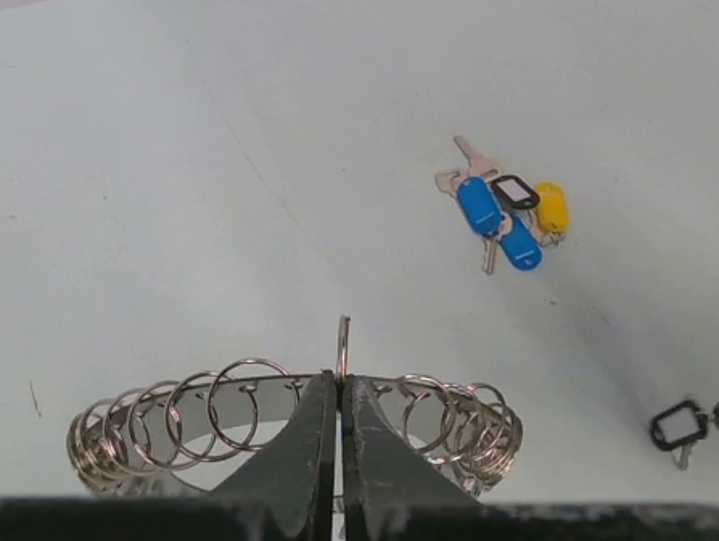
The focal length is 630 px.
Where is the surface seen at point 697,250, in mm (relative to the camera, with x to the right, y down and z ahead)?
(246, -14, 461)

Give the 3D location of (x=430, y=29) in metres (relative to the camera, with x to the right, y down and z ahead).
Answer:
(0.063, -0.215, 0.582)

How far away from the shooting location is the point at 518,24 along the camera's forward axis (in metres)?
0.59

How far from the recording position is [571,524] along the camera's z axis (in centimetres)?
3.3

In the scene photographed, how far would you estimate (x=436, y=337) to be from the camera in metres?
0.41

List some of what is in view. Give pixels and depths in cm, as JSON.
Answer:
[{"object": "pale table", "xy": [68, 168], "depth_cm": 46.8}]

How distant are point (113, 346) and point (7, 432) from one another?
77 millimetres

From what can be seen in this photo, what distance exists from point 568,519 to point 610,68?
0.60 meters

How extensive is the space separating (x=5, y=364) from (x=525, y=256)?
0.35 m

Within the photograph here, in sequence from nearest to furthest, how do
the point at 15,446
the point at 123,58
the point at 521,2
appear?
1. the point at 15,446
2. the point at 123,58
3. the point at 521,2

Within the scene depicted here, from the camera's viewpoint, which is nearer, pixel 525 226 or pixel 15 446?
pixel 15 446

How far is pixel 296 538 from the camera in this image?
41 millimetres

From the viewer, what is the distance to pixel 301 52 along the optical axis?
1.816 feet

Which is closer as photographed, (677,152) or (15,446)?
(15,446)

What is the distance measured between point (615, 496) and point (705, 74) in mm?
403

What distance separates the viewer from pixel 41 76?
0.52m

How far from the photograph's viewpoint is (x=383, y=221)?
1.502 feet

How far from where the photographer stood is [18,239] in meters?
0.43
